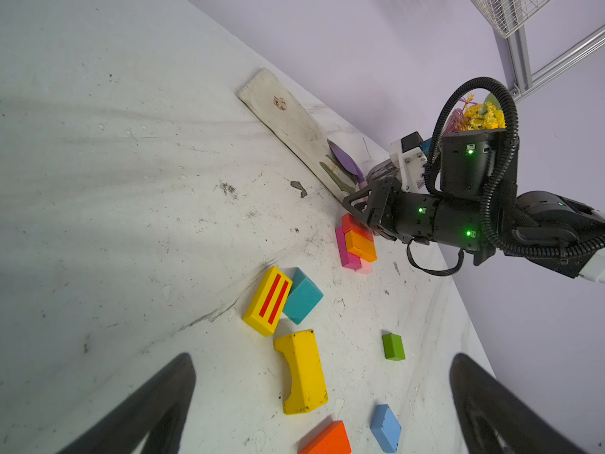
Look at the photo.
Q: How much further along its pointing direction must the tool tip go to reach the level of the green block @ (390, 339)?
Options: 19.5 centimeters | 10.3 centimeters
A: 19.5 centimeters
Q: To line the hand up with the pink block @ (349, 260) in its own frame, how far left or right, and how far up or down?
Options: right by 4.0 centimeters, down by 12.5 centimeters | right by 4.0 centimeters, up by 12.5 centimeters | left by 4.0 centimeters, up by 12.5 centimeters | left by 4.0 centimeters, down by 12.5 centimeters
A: right by 4.0 centimeters, down by 12.5 centimeters
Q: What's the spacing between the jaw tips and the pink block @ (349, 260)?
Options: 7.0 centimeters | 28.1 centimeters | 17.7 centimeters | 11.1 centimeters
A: 28.1 centimeters
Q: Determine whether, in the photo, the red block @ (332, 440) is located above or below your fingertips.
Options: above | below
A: below
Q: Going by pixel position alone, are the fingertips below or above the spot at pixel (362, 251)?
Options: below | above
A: below
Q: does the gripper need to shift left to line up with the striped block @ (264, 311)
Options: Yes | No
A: Yes
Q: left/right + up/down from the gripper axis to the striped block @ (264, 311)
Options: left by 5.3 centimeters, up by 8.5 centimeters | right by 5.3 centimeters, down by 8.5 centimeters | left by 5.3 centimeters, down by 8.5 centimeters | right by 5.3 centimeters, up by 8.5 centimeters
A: left by 5.3 centimeters, down by 8.5 centimeters
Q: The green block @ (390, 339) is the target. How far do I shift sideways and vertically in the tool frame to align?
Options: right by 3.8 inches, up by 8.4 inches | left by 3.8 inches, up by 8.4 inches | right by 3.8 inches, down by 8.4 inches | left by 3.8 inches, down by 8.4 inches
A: right by 3.8 inches, down by 8.4 inches
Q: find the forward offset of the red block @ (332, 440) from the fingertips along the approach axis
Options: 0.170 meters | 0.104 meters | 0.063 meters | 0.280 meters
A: 0.063 meters
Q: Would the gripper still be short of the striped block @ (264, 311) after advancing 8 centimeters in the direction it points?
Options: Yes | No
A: Yes
